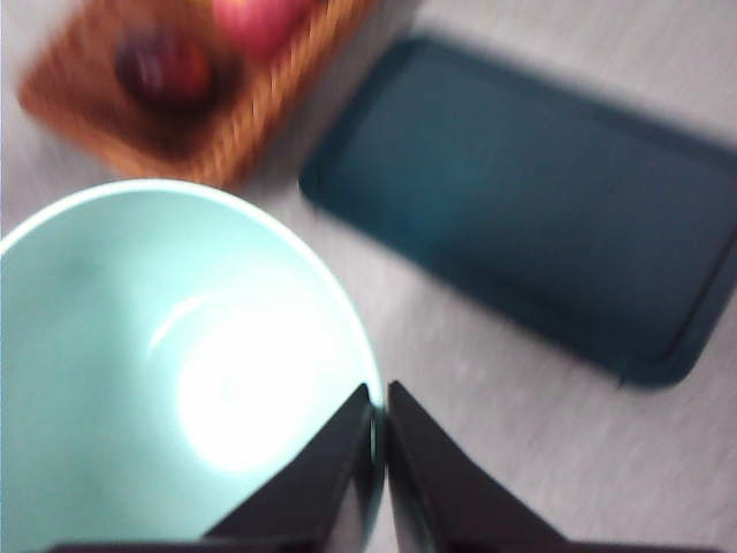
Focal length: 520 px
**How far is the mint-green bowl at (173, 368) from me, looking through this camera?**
Approximately 17.8 cm

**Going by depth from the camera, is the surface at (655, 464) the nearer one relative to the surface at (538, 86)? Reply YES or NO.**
YES

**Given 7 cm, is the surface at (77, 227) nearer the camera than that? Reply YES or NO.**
NO

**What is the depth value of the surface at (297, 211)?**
Approximately 36.6 cm

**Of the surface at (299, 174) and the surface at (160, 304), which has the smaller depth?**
The surface at (160, 304)

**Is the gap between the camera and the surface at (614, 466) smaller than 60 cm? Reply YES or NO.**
YES

